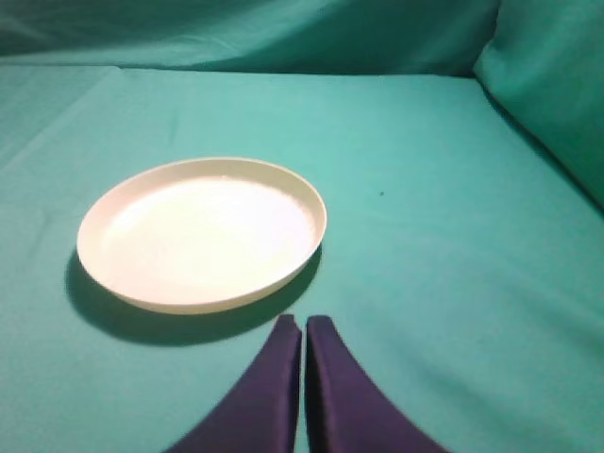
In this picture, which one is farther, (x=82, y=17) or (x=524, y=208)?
(x=82, y=17)

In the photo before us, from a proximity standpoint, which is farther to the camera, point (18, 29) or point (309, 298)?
point (18, 29)

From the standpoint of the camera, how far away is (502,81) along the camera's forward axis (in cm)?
57.1

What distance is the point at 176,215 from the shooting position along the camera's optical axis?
1.289 feet

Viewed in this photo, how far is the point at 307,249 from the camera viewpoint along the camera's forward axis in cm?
35.1

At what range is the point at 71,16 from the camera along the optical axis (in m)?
0.668

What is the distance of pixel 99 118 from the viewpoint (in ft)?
1.808

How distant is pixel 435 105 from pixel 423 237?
0.891ft

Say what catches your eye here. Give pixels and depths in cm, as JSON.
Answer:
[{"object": "plate", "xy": [200, 231], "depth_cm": 37.6}]

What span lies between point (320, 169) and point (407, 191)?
89 mm

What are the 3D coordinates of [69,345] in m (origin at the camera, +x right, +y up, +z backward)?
(-0.143, -0.083, -0.285)

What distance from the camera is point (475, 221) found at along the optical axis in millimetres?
391

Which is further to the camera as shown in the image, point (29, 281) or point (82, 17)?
point (82, 17)

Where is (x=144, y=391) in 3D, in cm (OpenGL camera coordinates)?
(-8.9, -10.1, -26.0)

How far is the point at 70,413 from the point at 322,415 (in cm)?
23.1

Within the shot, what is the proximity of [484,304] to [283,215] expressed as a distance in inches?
6.69

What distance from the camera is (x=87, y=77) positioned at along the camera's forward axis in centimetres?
65.6

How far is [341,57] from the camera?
2.195 feet
